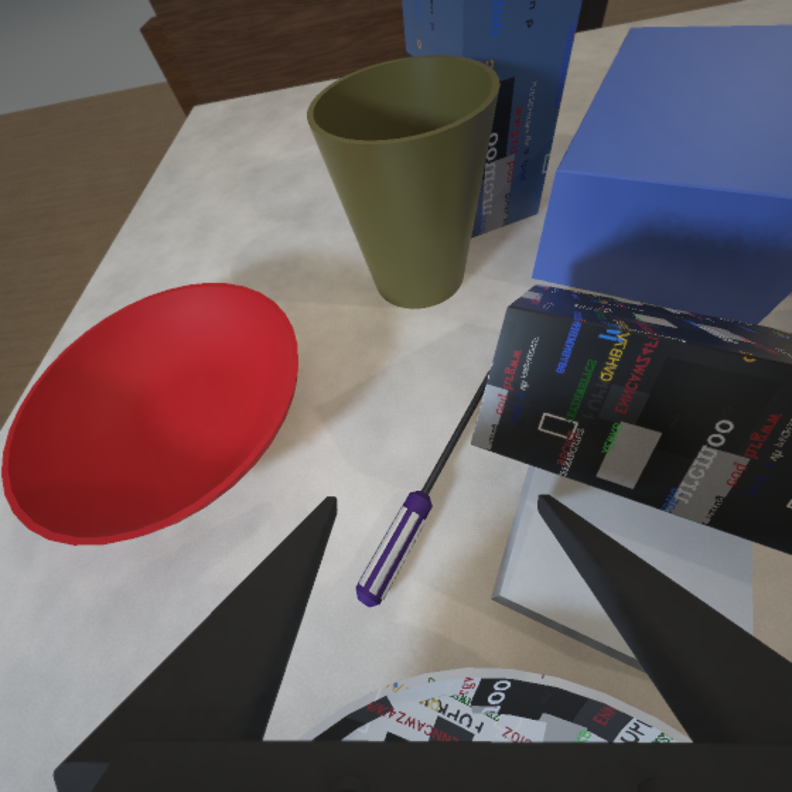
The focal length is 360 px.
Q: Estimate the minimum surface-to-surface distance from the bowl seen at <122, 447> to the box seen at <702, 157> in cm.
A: 14.5
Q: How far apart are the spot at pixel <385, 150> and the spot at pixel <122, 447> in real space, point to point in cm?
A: 20.0
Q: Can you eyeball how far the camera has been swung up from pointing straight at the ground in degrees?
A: 32
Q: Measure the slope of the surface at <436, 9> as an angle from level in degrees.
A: 90
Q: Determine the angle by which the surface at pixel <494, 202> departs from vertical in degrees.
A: 0
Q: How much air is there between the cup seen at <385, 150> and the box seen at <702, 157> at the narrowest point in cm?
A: 3.4
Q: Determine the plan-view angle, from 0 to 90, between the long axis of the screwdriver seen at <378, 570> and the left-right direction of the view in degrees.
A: 59
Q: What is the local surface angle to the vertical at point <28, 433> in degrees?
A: 23
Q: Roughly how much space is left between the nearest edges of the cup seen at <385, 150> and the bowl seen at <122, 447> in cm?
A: 5.6
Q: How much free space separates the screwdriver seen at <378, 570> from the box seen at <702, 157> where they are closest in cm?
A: 8.0
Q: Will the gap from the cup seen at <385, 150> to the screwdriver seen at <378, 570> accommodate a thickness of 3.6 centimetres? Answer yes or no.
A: Yes.
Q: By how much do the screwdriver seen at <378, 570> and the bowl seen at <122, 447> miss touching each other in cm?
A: 6.3
